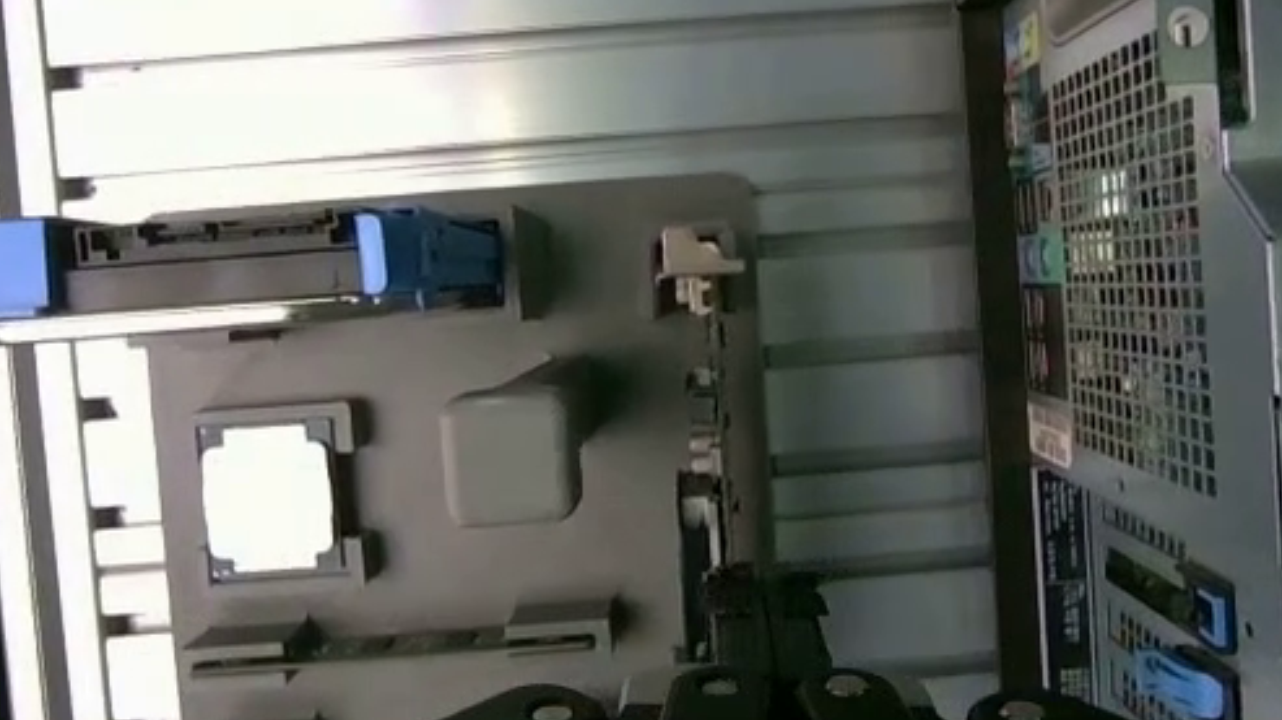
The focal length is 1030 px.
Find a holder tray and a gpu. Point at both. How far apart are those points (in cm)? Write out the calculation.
Holder tray: at (458, 240), depth ≈ 27.2 cm
Gpu: at (703, 448), depth ≈ 29.6 cm
Difference across the image ≈ 8.7 cm
Depth difference = 29.6 - 27.2 = 2.4 cm
Total distance = sqrt(difference across the image^2 + depth difference^2) = sqrt(8.7^2 + 2.4^2) = 9.0 cm
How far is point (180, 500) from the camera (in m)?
0.36
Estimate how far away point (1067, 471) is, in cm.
32.5
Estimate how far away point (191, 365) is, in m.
0.36
